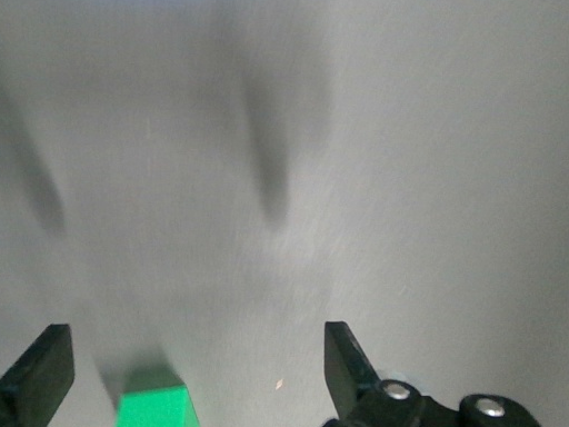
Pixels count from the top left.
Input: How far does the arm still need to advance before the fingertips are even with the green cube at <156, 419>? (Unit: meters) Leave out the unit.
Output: 0.029
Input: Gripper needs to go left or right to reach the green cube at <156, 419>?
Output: left
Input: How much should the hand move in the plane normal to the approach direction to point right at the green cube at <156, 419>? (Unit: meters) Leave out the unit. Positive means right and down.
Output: [-0.022, 0.047]
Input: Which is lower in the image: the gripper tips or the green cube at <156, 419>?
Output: the green cube at <156, 419>
